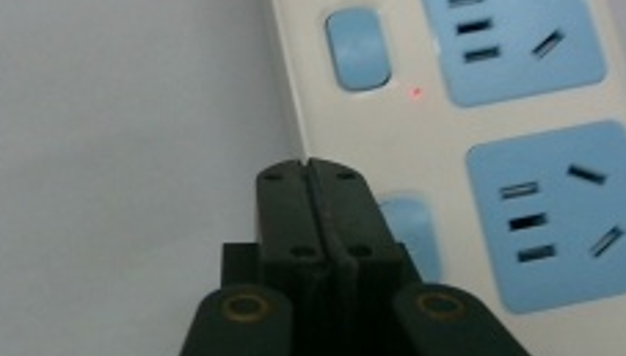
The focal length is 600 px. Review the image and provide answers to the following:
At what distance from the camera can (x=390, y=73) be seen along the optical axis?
0.13 meters

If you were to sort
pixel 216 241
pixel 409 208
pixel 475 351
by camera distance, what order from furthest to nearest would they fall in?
pixel 216 241 → pixel 409 208 → pixel 475 351

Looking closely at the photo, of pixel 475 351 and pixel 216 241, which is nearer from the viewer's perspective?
pixel 475 351

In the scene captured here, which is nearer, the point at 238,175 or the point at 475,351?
the point at 475,351

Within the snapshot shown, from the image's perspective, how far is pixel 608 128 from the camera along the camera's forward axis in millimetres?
128

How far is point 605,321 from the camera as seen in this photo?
4.78 inches

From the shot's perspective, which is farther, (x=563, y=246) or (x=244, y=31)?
(x=244, y=31)

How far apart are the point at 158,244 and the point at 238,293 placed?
77mm

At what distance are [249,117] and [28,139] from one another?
5.7 cm

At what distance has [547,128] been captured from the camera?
127mm

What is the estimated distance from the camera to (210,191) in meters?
0.15

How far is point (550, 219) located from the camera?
124mm

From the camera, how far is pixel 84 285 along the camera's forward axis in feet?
0.46

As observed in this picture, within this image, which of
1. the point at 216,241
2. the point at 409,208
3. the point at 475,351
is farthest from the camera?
the point at 216,241

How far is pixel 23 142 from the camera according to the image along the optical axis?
0.480ft

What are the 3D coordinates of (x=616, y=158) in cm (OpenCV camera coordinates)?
(6.1, -0.4, 12.7)

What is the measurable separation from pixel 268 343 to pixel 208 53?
10.5cm

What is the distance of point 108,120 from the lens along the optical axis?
0.490ft

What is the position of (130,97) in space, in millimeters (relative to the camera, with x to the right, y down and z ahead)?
(-47, -21, 151)

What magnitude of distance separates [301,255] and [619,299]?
75mm

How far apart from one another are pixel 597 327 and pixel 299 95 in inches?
2.91

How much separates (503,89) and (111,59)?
96 mm

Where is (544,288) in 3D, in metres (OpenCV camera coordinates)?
(0.045, 0.021, 0.122)
